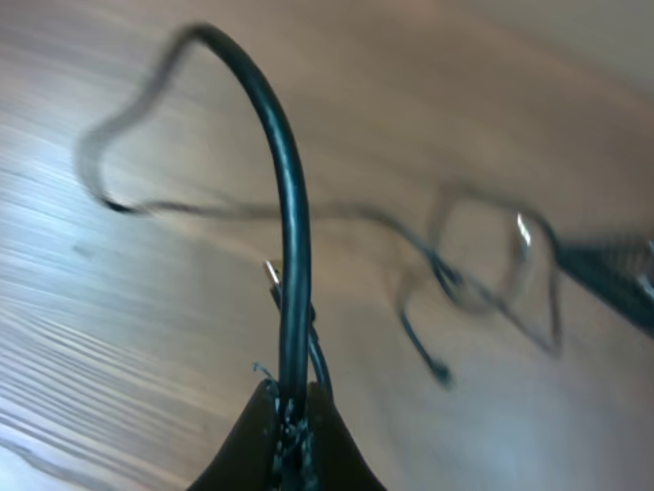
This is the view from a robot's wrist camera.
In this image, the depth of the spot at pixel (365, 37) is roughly 515 millimetres.
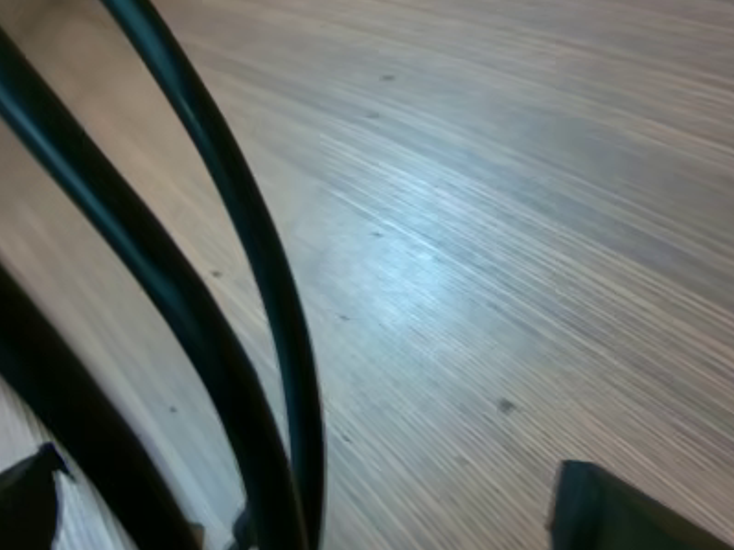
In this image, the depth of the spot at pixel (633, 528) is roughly 77 millimetres.
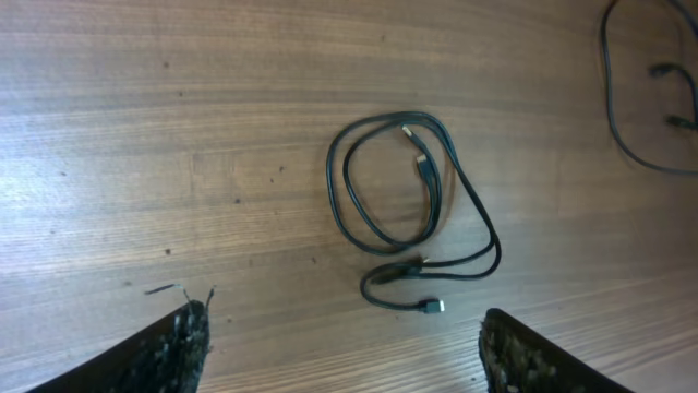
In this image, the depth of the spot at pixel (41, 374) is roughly 301 millimetres.
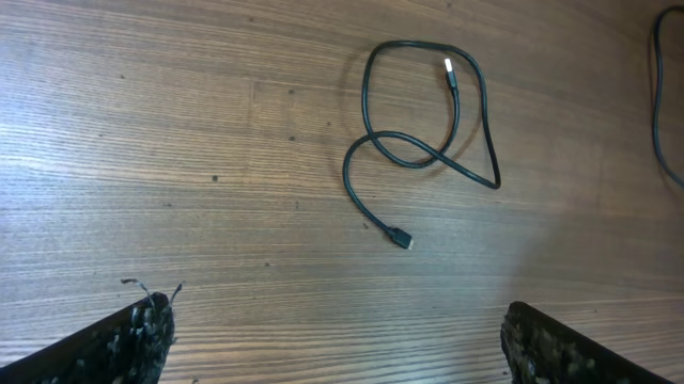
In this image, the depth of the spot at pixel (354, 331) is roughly 348 millimetres.
